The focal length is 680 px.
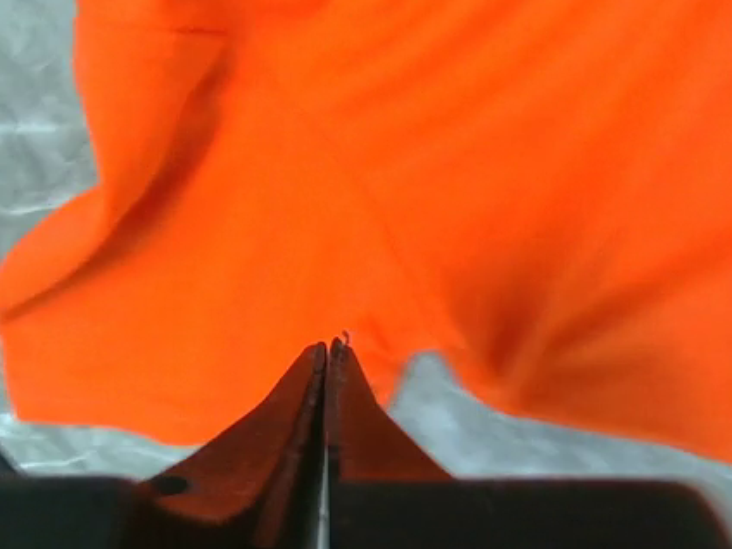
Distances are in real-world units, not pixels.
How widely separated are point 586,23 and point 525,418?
130mm

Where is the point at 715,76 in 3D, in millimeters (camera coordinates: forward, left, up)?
(187, -96, 54)

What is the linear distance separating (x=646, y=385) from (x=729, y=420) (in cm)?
3.2

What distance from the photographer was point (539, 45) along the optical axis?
190 millimetres

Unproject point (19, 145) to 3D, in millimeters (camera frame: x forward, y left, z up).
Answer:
(227, 118, 44)

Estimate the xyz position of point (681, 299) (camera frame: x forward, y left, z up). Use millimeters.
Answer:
(214, -99, -8)

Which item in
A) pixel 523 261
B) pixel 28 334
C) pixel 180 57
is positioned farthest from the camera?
pixel 28 334

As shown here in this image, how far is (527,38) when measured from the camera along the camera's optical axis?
0.623 ft

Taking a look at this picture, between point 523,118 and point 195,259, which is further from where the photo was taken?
point 195,259

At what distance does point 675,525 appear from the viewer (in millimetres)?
33

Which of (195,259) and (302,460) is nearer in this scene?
(302,460)

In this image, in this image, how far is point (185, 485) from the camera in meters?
0.07

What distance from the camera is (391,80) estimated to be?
0.20 meters

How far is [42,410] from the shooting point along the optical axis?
268mm

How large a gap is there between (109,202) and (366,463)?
159 mm

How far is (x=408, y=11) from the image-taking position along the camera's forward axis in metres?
0.19

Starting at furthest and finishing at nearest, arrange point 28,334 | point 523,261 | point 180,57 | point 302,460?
point 28,334 > point 523,261 > point 180,57 > point 302,460

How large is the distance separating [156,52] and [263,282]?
8.1cm

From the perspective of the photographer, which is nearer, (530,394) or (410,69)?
(410,69)

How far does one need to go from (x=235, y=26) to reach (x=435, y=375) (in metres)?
0.13

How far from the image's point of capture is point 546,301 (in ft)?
0.71

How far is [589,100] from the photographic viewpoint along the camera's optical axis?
0.19 meters

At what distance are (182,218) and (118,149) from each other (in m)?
0.03
